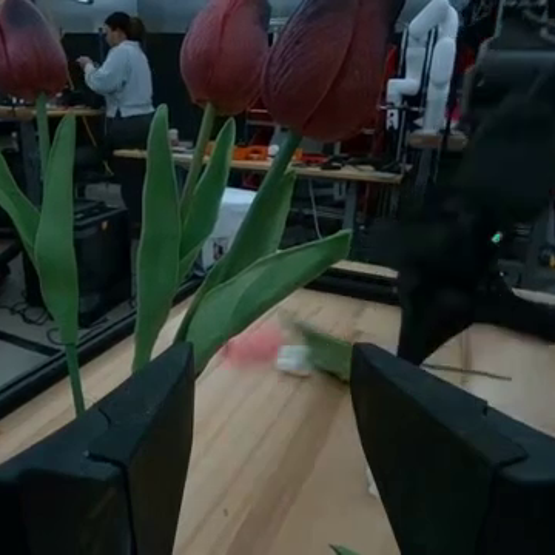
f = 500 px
Question: From the tips of the fingers, how far forward along the approach axis is the leaf @ (x=158, y=279)? Measure in millimetres. Roughly is fine.
Answer: 77 mm

Question: left or right for the leaf @ (x=158, y=279)
Answer: left

Question: The gripper needs to line up with the thin green stem @ (x=40, y=100); what side-to-side move does that take? Measure in millimetres. Roughly is fine.
Answer: left 98 mm

Question: Along the gripper's pointing direction, would the thin green stem @ (x=40, y=100) lie beyond a 300 mm advance? Answer yes or no.
Answer: no

